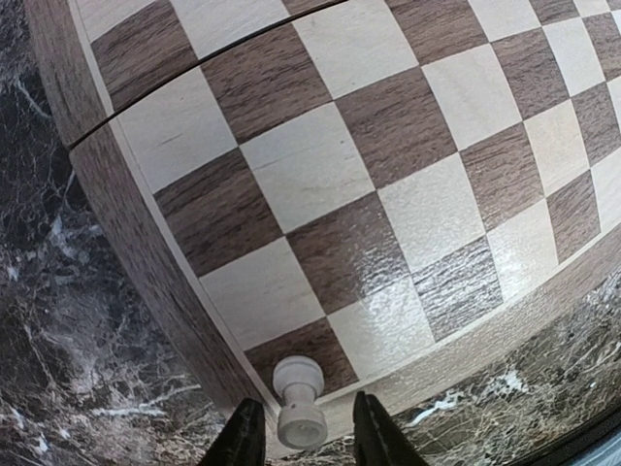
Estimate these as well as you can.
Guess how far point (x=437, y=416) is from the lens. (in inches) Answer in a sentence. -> From the lens, point (x=437, y=416) is about 5.8 inches away.
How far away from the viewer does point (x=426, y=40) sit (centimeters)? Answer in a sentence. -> Seen from the camera, point (x=426, y=40) lies at a depth of 8.9 centimeters.
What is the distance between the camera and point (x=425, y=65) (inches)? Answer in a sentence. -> The camera is separated from point (x=425, y=65) by 3.6 inches.
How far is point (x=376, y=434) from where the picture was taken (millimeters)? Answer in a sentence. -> Seen from the camera, point (x=376, y=434) lies at a depth of 68 millimeters.
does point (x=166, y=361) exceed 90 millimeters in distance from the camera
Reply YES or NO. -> YES.
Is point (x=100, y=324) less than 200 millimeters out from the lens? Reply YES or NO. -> YES.
